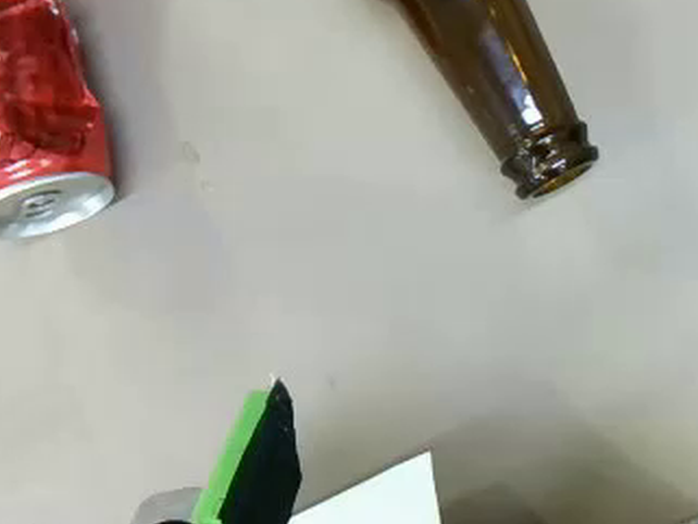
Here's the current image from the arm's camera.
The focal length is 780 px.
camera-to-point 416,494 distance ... 9.0 inches
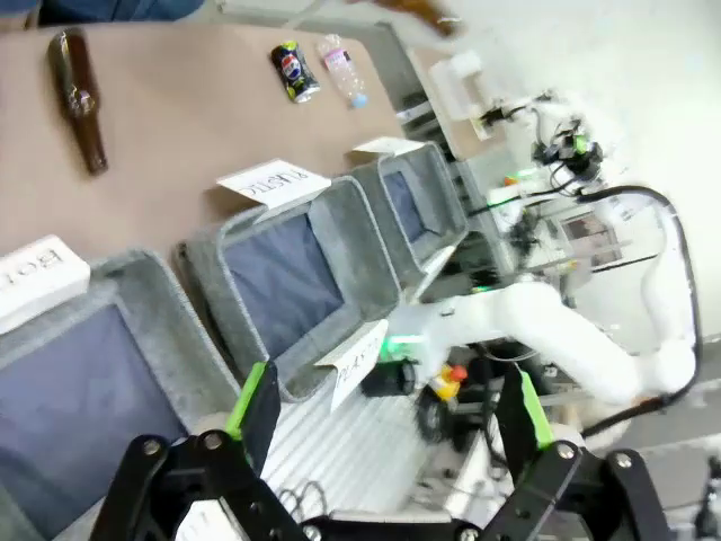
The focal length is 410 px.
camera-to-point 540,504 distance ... 3.0 inches
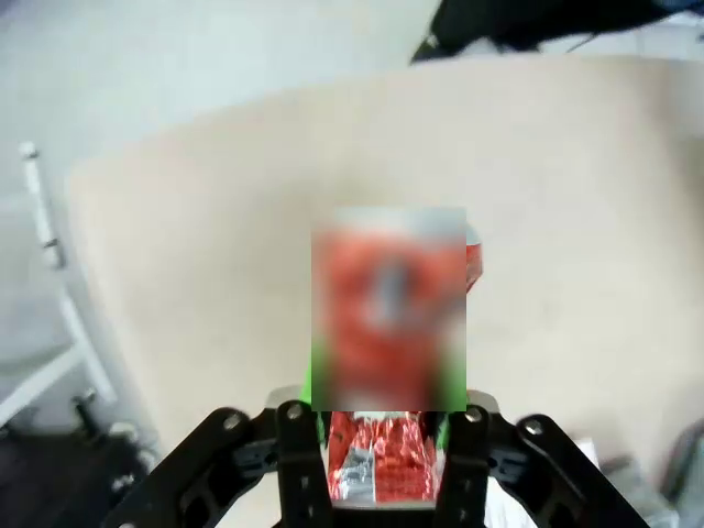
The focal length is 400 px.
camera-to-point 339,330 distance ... 4.6 inches
